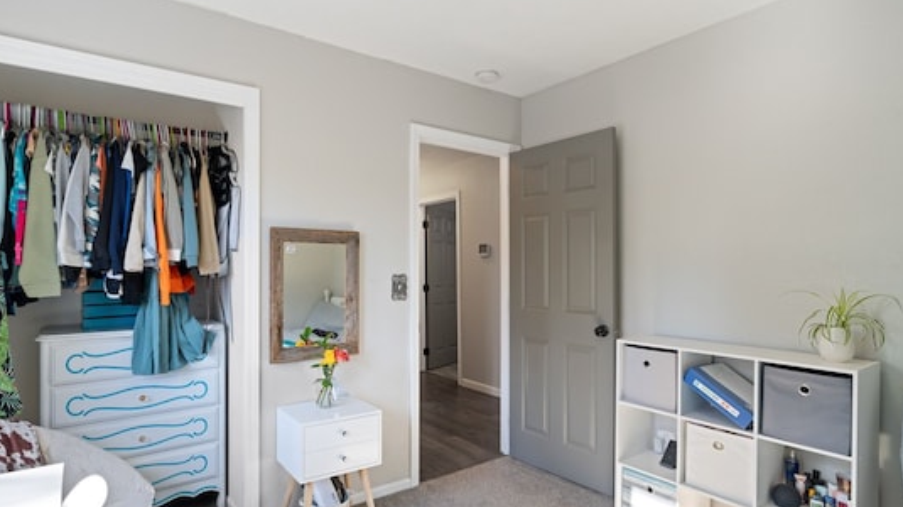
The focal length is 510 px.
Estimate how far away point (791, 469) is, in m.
2.225
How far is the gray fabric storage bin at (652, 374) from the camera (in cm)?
250.8
